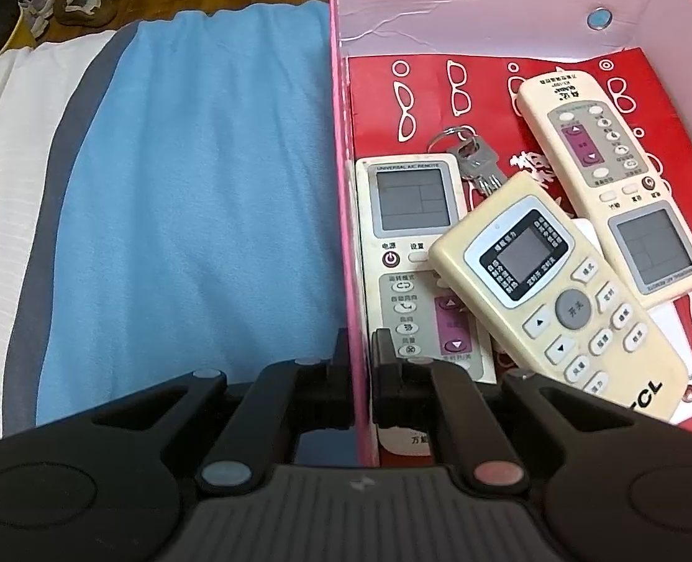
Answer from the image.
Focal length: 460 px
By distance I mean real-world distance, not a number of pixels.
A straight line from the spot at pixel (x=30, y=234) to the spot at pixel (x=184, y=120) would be 4.9 inches long.
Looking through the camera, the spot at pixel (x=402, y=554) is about 1.9 inches away.
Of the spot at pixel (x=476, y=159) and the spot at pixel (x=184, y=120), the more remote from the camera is the spot at pixel (x=184, y=120).
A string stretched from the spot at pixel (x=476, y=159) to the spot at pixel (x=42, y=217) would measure 10.3 inches.
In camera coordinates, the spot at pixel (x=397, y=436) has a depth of 6.6 inches.
